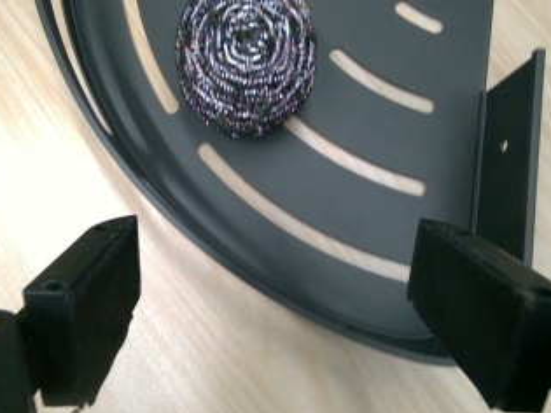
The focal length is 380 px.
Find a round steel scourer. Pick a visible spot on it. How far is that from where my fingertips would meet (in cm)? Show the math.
Where the fingertips would meet: at (267, 231), depth ~ 11.2 cm
Round steel scourer: at (244, 39), depth ~ 15.2 cm
Forward = object depth - fingertip depth = 15.2 - 11.2 = 4.0 cm
Right of the fingertips ~ -0.6 cm
Down from the fingertips ~ -7.5 cm
Distance = sqrt(forward**2 + right**2 + down**2) = sqrt(4.0**2 + (-0.6)**2 + (-7.5)**2) = 8.5 cm
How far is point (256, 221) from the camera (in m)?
0.181
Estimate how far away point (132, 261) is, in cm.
8.8
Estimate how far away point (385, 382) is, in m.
0.171
